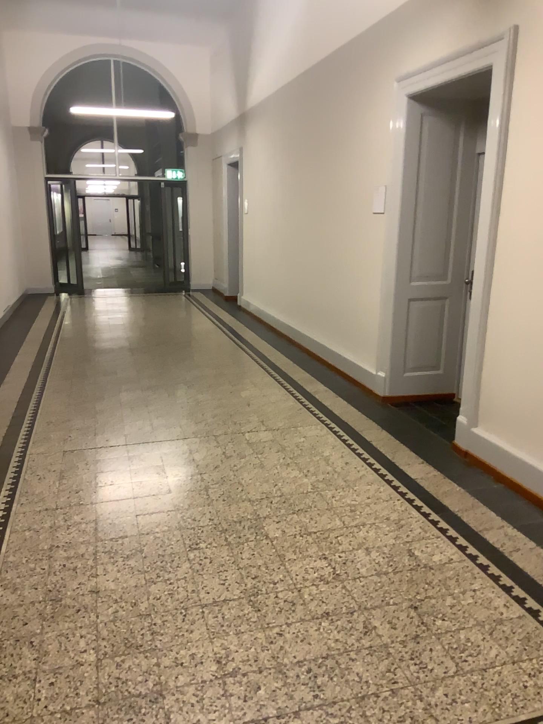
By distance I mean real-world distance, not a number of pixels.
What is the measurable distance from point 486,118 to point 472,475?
7.07 feet

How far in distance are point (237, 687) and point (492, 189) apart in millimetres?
2930

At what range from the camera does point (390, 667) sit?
80.7 inches

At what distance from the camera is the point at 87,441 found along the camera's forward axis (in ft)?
13.2

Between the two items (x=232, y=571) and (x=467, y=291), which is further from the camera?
(x=467, y=291)

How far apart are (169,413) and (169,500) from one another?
1.43 metres

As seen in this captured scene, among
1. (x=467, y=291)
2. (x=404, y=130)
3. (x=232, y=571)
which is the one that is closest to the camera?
(x=232, y=571)

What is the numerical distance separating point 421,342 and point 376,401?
61 centimetres

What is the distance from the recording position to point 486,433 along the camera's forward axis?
12.0 ft

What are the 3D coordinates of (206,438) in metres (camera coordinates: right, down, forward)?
(-0.44, 0.58, 4.10)

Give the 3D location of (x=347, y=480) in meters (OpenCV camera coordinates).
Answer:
(0.45, 0.74, 3.49)

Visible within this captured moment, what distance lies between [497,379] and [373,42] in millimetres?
3029

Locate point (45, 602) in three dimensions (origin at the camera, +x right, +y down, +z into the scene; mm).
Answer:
(-894, 986, 2377)

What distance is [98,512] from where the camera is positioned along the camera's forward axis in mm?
3092

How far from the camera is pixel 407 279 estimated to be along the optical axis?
4.74m

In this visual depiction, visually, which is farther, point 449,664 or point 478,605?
point 478,605

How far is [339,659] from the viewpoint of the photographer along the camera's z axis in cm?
209

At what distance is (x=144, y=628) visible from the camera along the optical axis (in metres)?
2.23

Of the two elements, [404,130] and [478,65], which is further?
[404,130]

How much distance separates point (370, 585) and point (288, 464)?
1.29 metres

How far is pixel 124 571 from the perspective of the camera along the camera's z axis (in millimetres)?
2584

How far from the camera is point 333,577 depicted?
2.56 metres

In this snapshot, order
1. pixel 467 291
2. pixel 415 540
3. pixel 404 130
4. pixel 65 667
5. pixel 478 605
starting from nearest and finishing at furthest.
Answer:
pixel 65 667 < pixel 478 605 < pixel 415 540 < pixel 404 130 < pixel 467 291
